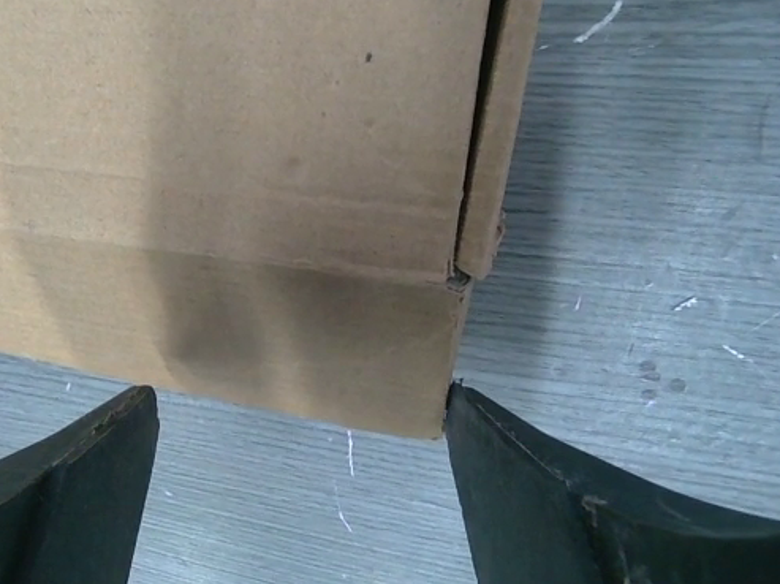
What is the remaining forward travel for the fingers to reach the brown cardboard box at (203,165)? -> 1.2 cm in the pointing direction.
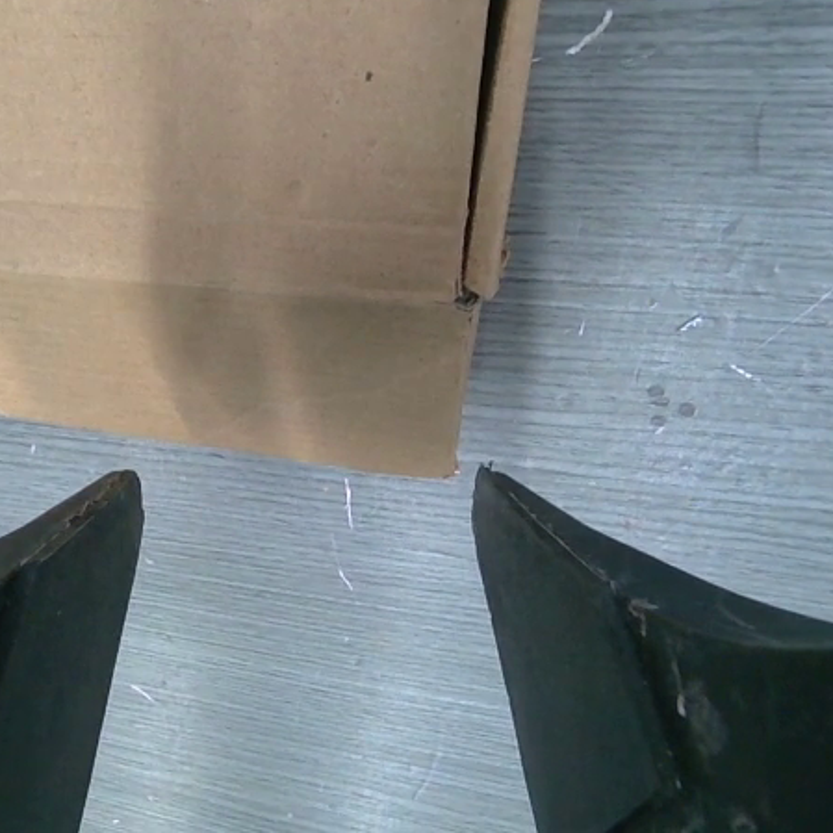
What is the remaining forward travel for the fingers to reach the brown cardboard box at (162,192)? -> 2.6 cm in the pointing direction.
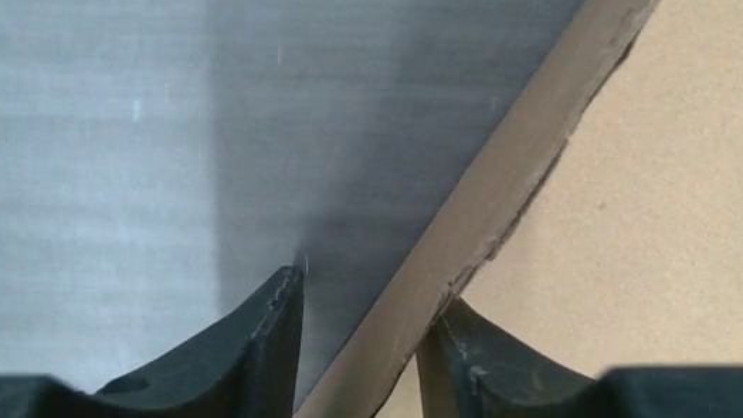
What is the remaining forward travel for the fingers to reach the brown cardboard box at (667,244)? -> 0.8 cm in the pointing direction.
